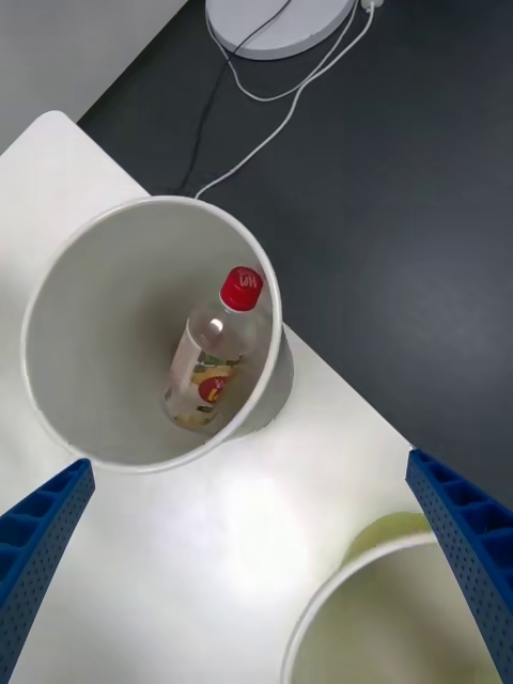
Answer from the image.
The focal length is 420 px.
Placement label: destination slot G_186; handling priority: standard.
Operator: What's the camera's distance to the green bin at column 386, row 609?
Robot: 0.420 metres
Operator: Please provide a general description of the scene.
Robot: Two round, open containers stand on a white surface, one whitish-grey and the other yellowish-green and only partly in view. A clear bottle with a red cap and a printed label rests inside the whitish-grey container. A dark area lies beyond the edge of the white surface.
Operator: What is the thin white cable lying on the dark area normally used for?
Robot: A cable is normally used to carry electrical power or signals.
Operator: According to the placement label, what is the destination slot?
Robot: The destination slot is G_186.
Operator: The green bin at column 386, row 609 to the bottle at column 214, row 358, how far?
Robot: 0.310 metres
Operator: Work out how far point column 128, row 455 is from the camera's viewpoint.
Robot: 0.318 metres
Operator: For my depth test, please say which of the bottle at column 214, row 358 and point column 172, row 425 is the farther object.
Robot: point column 172, row 425
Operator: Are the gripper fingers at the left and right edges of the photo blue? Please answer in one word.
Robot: Yes
